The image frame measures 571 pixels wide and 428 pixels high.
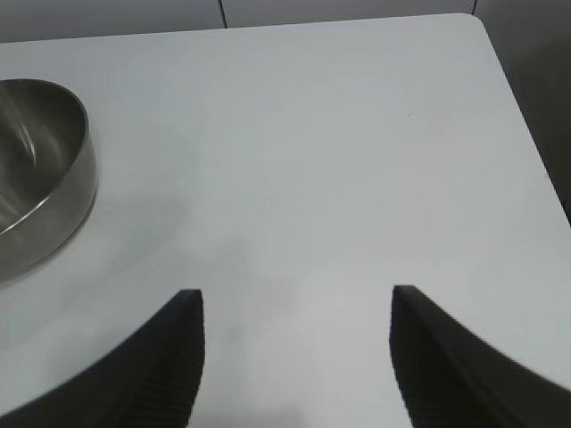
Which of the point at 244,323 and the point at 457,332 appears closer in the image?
the point at 457,332

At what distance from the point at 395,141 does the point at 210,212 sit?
0.19 metres

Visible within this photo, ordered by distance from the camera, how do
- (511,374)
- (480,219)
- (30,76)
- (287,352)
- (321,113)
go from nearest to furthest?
(511,374) < (287,352) < (480,219) < (321,113) < (30,76)

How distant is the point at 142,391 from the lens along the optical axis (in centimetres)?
7.6

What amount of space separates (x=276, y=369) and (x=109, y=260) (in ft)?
0.53

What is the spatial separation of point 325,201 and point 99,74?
0.32 meters

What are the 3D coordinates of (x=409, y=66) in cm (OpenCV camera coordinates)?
(13.4, -15.3, 51.2)

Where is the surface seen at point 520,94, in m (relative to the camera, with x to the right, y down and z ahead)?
(0.345, -0.164, 0.686)

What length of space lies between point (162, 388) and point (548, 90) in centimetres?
74.1

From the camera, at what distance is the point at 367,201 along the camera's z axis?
1.284 feet

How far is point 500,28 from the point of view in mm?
621

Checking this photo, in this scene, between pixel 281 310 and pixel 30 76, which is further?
pixel 30 76

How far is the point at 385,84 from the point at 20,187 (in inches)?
14.81

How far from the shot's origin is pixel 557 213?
37.2 cm

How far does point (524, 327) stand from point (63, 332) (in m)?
0.32

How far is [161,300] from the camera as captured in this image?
13.54 inches

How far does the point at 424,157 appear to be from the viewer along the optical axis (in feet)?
1.38

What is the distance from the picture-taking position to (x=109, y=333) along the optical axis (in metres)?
0.33

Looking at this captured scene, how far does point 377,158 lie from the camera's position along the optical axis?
1.387 ft

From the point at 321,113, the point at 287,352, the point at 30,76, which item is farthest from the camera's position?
the point at 30,76

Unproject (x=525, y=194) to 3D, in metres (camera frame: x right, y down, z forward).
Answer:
(0.198, -0.008, 0.386)

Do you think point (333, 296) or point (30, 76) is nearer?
point (333, 296)

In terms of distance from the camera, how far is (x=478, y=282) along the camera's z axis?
0.34 m
